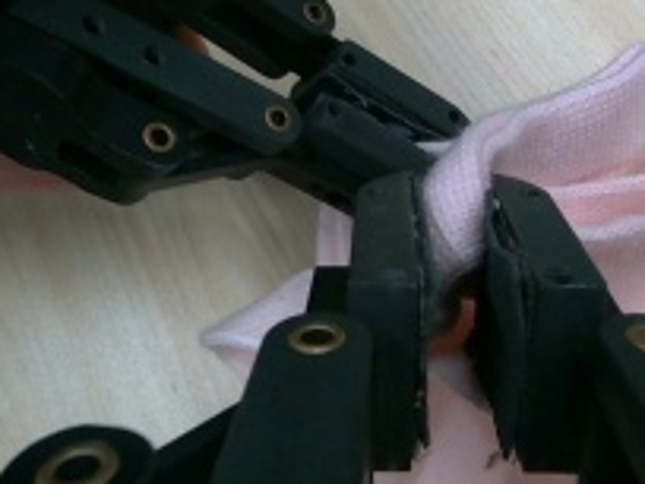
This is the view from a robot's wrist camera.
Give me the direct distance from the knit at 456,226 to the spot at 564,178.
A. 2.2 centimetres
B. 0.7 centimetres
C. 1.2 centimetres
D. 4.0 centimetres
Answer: D
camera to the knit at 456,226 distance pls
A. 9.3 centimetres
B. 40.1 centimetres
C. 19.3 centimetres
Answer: A
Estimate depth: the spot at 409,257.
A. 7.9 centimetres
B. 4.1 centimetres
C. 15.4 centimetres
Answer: A
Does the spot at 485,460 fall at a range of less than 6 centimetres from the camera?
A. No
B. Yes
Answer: A
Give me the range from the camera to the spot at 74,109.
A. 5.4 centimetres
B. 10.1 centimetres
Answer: B
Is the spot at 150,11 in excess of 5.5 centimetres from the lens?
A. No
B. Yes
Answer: B
